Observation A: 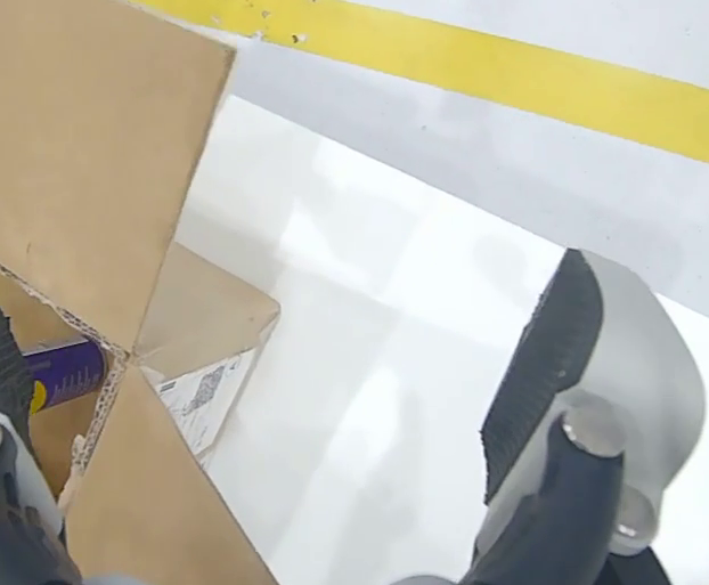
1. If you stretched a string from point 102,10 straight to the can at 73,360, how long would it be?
25.6 cm
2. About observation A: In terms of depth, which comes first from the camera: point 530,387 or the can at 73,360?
Point 530,387
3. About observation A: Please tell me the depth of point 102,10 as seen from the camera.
16.4 cm
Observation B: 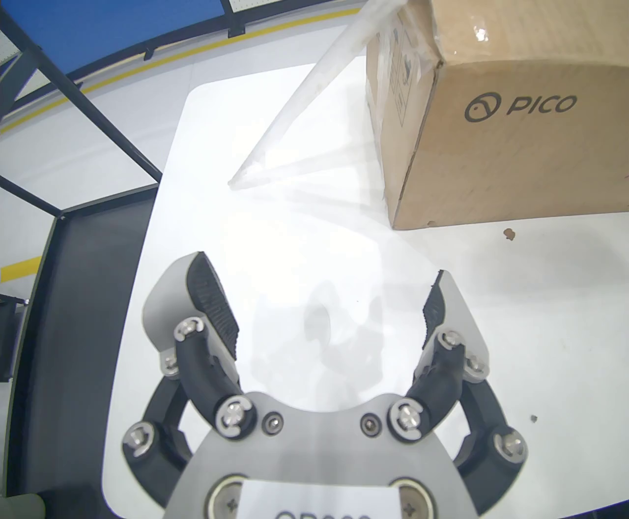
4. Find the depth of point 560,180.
17.8 cm
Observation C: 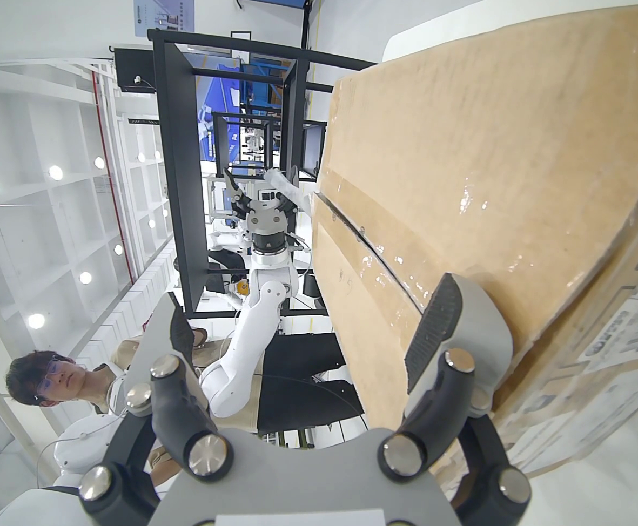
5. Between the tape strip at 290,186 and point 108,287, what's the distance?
581.7 cm
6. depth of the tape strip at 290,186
45.8 cm
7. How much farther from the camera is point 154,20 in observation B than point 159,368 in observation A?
128.2 cm
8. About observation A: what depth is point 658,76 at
80.1 cm
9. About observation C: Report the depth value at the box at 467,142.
9.8 cm
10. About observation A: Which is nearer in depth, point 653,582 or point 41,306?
Point 653,582
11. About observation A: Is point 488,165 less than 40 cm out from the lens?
No
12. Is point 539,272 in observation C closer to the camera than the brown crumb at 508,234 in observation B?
Yes
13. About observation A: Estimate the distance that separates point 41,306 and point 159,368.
22.5 cm
